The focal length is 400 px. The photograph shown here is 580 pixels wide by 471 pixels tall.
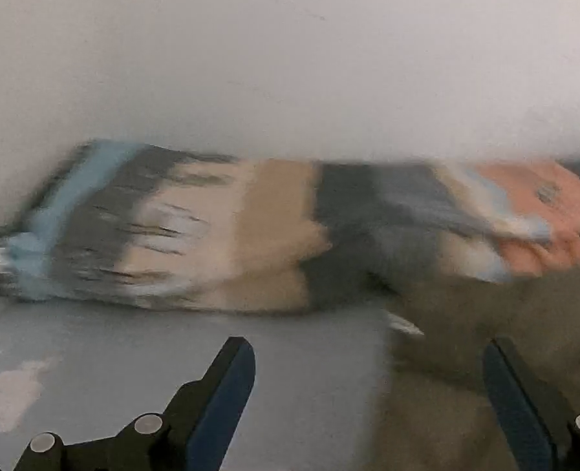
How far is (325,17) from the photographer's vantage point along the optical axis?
83.0 cm

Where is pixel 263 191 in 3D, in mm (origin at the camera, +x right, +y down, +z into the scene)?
(-46, -75, 682)

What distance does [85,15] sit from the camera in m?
0.816

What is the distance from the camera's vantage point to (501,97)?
0.813m

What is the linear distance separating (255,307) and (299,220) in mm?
138

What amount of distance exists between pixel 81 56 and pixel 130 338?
735 millimetres

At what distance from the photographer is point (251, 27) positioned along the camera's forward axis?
0.874m

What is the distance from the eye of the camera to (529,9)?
69.8cm

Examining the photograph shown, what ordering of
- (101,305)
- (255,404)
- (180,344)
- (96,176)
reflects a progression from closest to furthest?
(255,404)
(180,344)
(101,305)
(96,176)

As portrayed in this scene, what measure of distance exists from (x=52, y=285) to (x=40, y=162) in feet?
1.135

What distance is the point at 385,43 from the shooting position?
0.827m

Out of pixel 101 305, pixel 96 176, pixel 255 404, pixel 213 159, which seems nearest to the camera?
pixel 255 404

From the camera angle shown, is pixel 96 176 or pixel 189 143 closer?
pixel 96 176

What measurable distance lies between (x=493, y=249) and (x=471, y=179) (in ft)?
0.641

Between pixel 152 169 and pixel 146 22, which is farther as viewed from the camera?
pixel 146 22

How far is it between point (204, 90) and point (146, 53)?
0.206 m

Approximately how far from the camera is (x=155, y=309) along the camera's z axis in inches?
23.21

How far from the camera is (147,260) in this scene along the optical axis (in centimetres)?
58.1

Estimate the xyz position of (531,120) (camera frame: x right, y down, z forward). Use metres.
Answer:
(0.578, -0.289, 0.817)

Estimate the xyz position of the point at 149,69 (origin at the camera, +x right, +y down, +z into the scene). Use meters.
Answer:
(-0.396, -0.437, 0.966)

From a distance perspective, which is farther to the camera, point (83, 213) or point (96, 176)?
point (96, 176)

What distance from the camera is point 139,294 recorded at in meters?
0.565

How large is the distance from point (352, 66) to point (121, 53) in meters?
0.635
